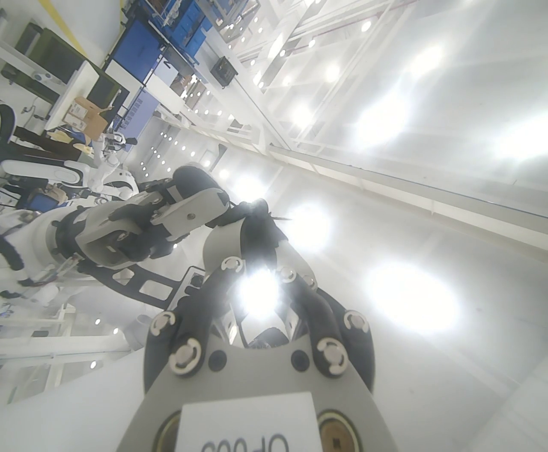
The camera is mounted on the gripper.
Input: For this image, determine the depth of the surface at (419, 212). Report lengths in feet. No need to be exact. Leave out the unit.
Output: 11
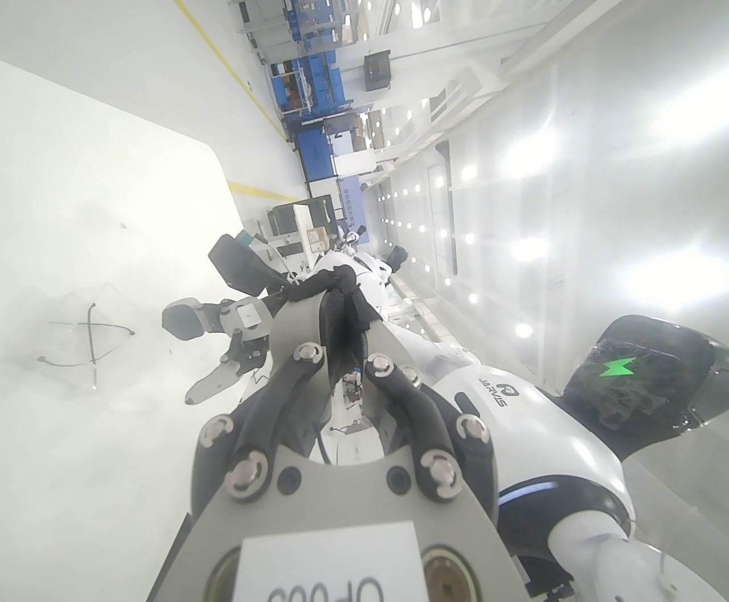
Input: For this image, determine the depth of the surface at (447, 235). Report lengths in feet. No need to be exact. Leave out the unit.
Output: 20
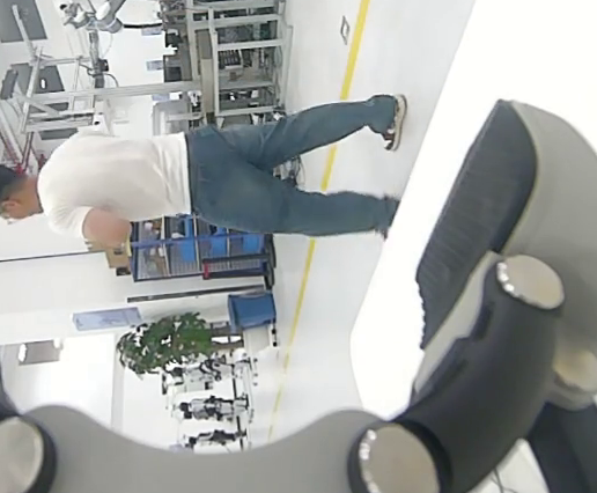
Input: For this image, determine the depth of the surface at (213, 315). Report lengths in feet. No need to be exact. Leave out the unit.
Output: 21
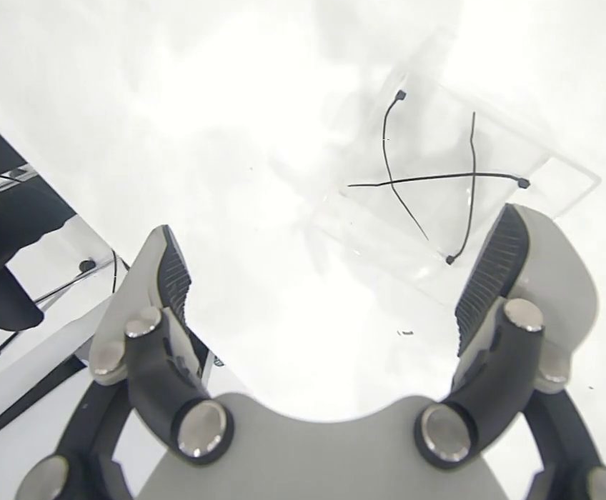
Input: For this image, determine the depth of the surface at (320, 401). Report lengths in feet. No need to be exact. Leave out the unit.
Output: 1
